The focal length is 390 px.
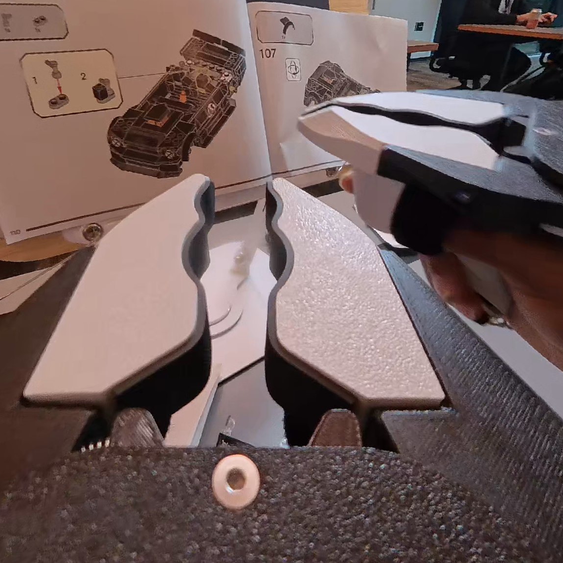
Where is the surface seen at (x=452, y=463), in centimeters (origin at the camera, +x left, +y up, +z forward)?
(-2.3, -2.4, 6.3)

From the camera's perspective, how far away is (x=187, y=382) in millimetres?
75

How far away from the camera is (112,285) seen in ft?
0.266

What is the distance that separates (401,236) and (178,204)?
0.118 metres

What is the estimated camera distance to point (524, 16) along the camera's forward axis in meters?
2.786

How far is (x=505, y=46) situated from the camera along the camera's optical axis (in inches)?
112.58

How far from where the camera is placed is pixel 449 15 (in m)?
3.191

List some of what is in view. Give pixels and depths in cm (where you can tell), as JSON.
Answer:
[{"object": "booklet", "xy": [99, 117], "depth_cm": 20.5}, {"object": "seated person", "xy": [490, 7]}]

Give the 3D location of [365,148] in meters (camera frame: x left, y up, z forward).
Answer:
(-0.036, 0.060, 0.168)

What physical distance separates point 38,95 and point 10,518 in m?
0.211

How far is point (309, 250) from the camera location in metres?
0.095

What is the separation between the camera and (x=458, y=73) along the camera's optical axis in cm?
337.1

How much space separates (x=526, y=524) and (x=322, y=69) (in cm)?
31.2

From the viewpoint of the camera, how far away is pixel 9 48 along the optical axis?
0.170 meters

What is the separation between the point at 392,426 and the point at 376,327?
0.062 feet
